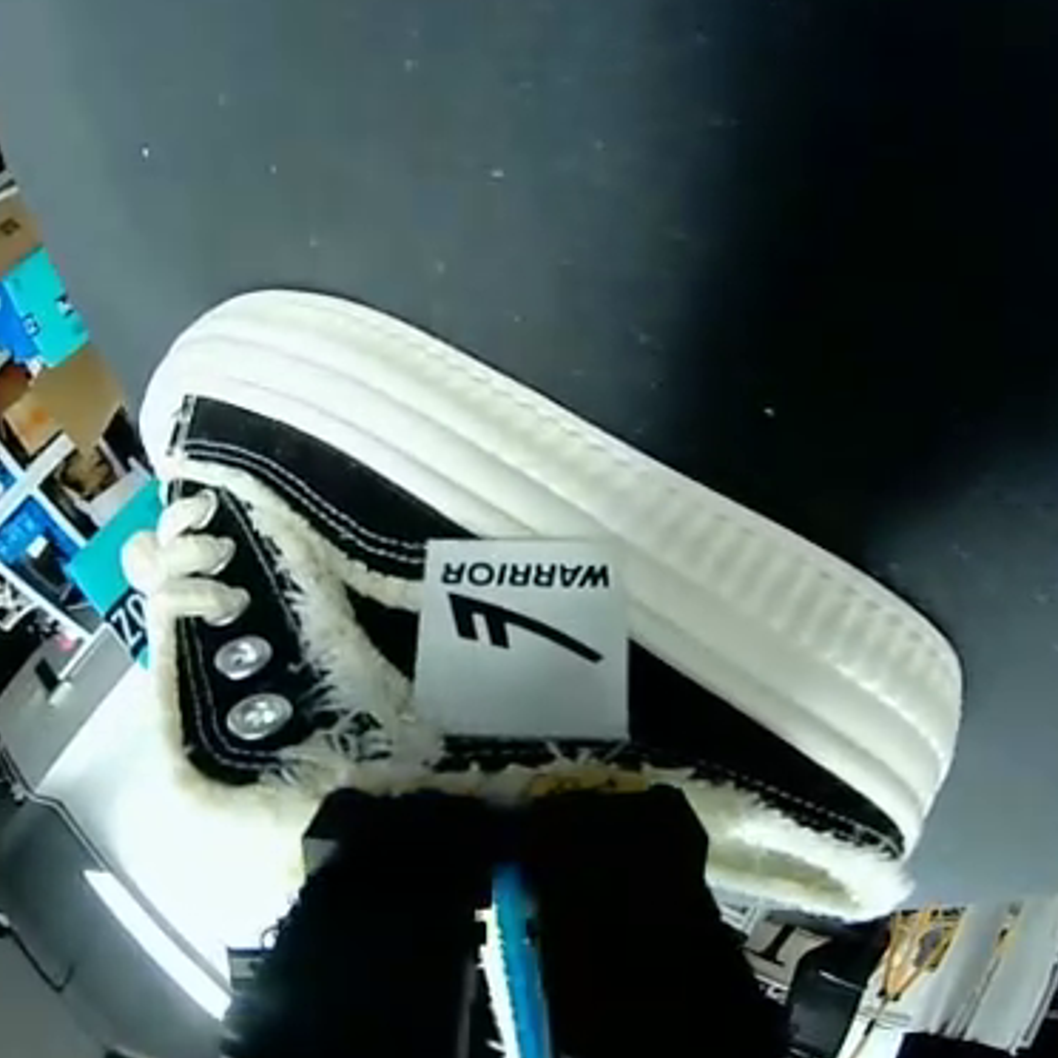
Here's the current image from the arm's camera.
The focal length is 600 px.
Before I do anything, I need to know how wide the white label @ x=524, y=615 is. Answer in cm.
3.7 cm
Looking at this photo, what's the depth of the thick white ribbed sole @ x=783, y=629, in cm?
9.2 cm
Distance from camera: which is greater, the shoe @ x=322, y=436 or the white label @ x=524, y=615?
The shoe
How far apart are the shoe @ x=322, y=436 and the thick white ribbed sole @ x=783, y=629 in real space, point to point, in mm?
101 mm
